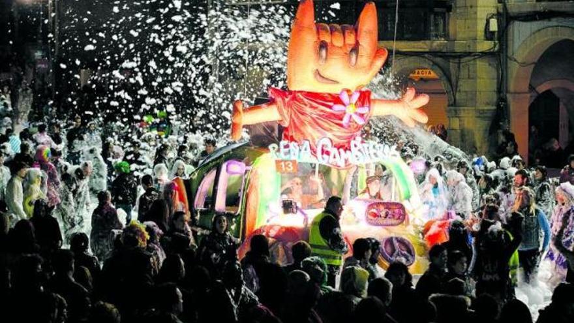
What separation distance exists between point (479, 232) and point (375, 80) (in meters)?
18.7

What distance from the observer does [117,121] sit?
3212 cm

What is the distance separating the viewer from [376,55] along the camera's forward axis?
14.0 metres

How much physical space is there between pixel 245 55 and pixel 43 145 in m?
13.6

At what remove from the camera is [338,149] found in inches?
549

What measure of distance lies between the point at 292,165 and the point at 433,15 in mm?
17499

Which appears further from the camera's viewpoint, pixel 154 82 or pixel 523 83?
pixel 154 82

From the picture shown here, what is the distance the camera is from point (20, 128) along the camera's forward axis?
29844 millimetres

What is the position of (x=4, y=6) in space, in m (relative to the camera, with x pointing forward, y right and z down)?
(41.12, -10.74, -5.89)

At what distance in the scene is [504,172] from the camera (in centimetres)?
1981

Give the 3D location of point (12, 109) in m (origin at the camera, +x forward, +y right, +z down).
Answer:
(30.20, -7.69, -1.46)

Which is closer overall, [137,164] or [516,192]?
[516,192]

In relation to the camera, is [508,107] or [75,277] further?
[508,107]

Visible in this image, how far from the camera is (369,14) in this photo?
13.9m

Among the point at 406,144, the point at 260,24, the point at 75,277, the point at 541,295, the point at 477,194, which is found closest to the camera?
the point at 75,277

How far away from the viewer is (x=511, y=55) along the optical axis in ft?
96.4

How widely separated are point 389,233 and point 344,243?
5.97 feet

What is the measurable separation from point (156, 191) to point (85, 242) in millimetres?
5087

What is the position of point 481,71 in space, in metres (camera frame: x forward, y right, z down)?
(29.69, 5.34, -2.47)

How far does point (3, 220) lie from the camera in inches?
393

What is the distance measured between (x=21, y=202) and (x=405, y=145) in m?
12.3

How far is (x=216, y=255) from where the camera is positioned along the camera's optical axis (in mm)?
10594

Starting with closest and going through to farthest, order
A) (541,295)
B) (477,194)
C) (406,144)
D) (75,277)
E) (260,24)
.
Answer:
(75,277) → (541,295) → (477,194) → (406,144) → (260,24)
